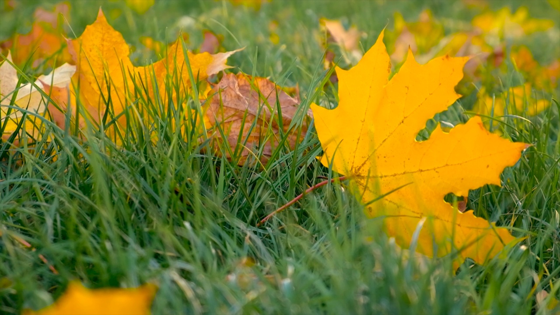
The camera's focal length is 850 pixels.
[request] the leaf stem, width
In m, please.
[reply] 0.002 m
